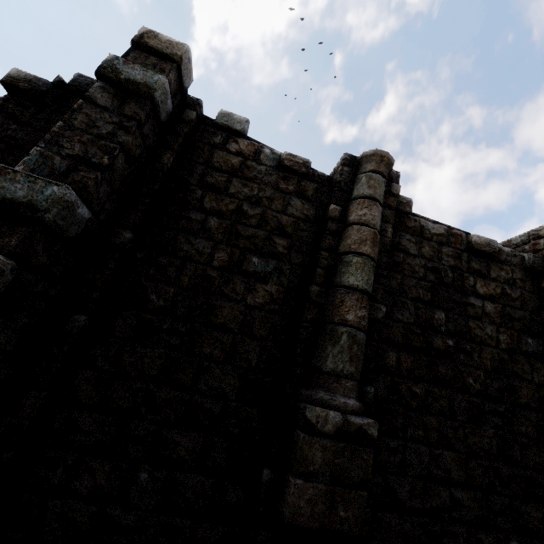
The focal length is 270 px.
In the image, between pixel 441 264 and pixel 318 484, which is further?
pixel 441 264

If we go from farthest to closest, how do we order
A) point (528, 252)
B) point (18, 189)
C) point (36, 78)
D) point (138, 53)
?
point (528, 252) → point (36, 78) → point (138, 53) → point (18, 189)

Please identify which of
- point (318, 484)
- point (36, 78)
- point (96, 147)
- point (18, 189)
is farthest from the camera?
point (36, 78)

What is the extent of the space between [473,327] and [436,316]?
82cm

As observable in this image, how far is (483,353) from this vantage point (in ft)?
16.9

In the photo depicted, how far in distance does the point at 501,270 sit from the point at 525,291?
0.65 meters

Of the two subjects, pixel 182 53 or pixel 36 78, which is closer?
pixel 182 53

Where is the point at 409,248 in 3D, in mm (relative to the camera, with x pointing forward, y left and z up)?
(5551, -2801, 477)

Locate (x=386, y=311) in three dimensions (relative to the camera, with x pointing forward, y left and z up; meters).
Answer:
(5.00, -2.10, -0.73)

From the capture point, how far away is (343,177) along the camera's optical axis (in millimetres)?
5395

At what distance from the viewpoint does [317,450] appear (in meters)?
3.30

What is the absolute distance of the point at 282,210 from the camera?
5.19 metres

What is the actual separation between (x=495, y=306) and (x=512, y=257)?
4.56 feet

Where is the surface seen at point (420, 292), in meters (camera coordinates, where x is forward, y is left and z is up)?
(5.28, -2.88, -0.40)

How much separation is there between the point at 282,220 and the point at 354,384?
3021mm

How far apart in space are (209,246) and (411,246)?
4.04 meters

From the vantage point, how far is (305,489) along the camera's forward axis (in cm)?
314

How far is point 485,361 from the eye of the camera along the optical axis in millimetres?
5102

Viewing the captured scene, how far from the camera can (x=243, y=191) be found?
16.8 feet

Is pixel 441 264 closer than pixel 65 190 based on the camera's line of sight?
No

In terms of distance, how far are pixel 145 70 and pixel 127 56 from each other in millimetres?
540

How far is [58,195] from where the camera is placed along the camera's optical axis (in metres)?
2.81

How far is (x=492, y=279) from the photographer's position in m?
5.73
